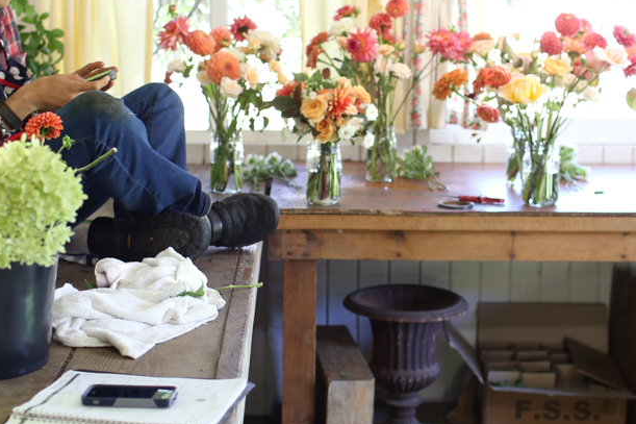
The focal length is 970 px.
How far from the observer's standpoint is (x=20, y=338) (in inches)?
62.7

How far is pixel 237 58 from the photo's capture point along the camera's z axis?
3027 mm

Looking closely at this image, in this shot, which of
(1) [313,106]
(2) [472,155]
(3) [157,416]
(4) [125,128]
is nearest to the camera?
(3) [157,416]

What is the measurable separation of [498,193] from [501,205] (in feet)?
0.69

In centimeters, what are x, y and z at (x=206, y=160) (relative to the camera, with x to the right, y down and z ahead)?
(-44, -21, 391)

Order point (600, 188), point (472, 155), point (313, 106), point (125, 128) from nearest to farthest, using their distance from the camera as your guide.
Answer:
point (125, 128), point (313, 106), point (600, 188), point (472, 155)

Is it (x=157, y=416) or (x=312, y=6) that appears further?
(x=312, y=6)

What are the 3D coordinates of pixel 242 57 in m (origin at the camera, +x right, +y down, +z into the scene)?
(-0.25, -0.51, 3.21)

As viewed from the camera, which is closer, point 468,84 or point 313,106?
point 313,106

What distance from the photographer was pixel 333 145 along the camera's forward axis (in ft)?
10.0

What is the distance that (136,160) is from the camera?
2.30 meters

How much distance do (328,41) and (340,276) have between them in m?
1.04

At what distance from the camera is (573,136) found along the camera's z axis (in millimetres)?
4009

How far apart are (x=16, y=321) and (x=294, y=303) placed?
1627 millimetres

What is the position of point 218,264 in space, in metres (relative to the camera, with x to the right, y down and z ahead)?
(-0.24, 0.13, 2.43)

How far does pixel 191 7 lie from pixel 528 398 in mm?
2048

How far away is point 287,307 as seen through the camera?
315 centimetres

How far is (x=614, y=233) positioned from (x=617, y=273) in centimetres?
102

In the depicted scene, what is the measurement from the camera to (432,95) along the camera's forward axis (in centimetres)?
351

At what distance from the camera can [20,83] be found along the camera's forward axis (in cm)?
282

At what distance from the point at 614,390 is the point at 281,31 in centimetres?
193

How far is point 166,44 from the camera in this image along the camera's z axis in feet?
10.2

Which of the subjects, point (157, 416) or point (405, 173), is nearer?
point (157, 416)
